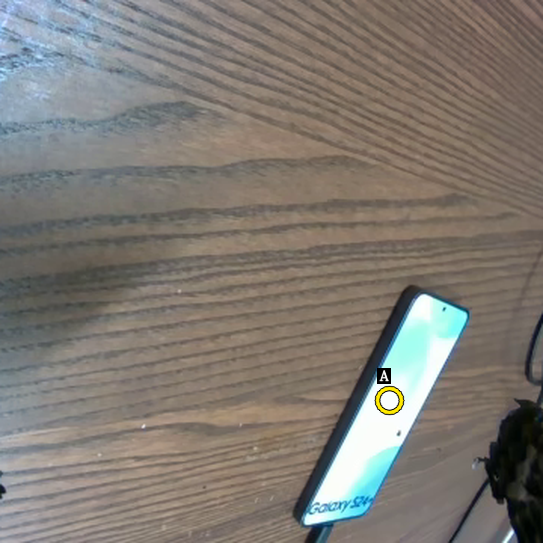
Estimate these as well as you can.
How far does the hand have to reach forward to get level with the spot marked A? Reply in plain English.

Something like 6.2 inches.

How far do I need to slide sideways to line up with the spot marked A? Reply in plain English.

That's 3.7 inches right.

